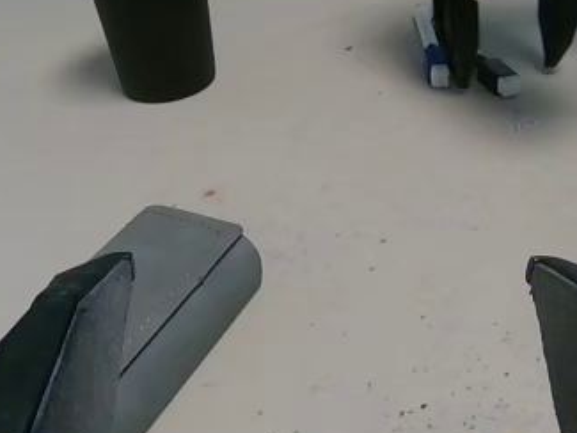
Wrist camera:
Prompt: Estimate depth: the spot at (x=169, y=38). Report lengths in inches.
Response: Around 15.2 in.

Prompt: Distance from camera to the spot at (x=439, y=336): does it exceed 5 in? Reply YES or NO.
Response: YES

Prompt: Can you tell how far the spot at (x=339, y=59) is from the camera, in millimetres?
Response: About 434 mm from the camera.

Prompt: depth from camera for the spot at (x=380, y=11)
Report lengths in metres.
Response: That's 0.489 m.

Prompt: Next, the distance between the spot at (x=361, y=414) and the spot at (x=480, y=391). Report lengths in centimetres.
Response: 3.8 cm

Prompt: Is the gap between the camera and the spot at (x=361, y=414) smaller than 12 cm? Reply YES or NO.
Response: NO

